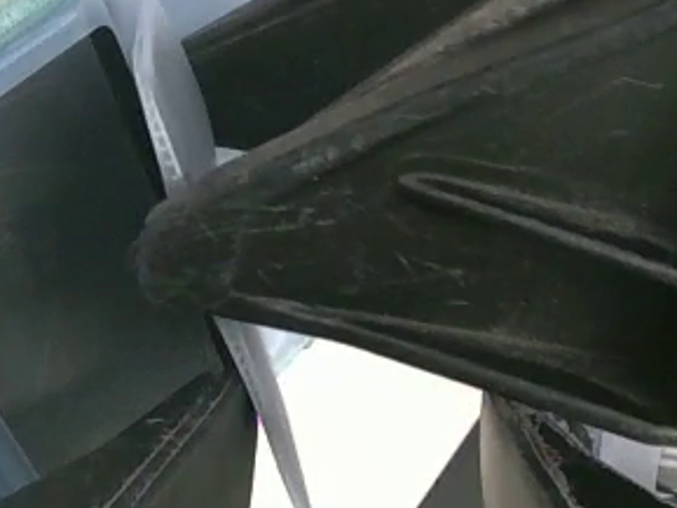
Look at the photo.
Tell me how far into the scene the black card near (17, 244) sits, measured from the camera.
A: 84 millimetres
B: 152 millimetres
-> B
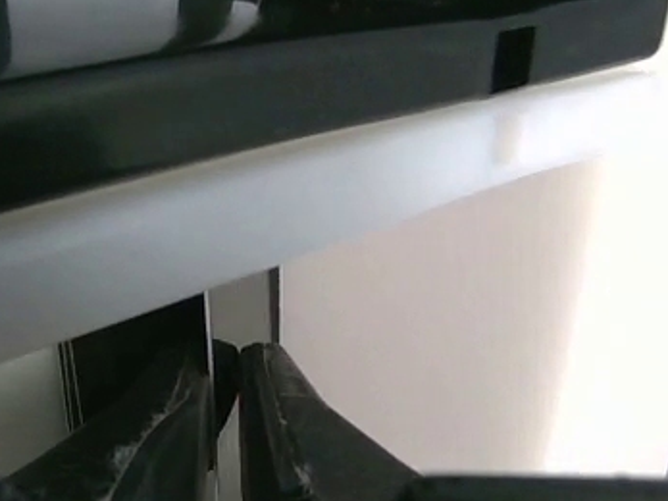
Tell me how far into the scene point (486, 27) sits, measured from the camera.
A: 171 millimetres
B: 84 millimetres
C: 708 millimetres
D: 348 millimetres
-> B
